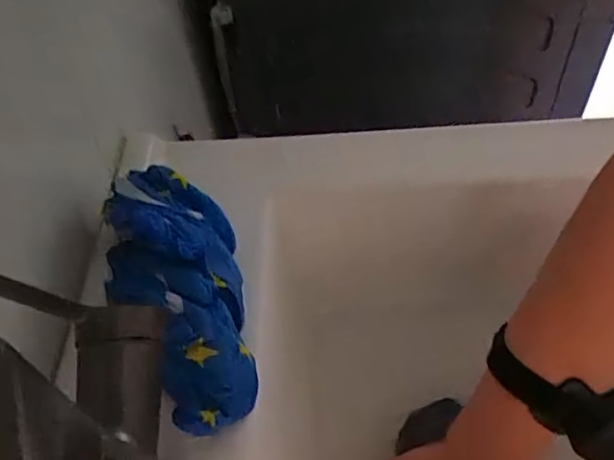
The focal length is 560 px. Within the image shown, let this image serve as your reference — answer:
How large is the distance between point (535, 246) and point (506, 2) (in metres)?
0.407

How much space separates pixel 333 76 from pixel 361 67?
0.046 m

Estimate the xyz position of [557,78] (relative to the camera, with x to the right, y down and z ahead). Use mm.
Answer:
(357, -216, 803)

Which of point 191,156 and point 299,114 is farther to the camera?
point 299,114

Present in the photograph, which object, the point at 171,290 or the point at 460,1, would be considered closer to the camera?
the point at 171,290

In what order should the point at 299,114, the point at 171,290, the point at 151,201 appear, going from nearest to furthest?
the point at 171,290
the point at 151,201
the point at 299,114

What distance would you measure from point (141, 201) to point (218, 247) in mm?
58

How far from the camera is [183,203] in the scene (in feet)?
1.233

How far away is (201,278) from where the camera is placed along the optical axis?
34.2 cm

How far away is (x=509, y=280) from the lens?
1.701 feet

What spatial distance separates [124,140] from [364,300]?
0.254 m

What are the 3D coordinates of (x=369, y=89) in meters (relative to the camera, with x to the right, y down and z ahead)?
(0.098, -0.218, 0.875)

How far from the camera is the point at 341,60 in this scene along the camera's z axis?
798mm

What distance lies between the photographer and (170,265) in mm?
340

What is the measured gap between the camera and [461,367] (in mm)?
546

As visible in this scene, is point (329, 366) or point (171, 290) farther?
point (329, 366)

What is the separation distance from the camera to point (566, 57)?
78.0cm

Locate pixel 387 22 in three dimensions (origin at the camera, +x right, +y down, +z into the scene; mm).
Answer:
(108, -278, 758)

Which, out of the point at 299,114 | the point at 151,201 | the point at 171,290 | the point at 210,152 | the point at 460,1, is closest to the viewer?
the point at 171,290

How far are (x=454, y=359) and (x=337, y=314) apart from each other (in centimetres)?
12.9

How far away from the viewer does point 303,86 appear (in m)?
0.839

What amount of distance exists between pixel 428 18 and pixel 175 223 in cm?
56.2

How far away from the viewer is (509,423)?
1.214ft
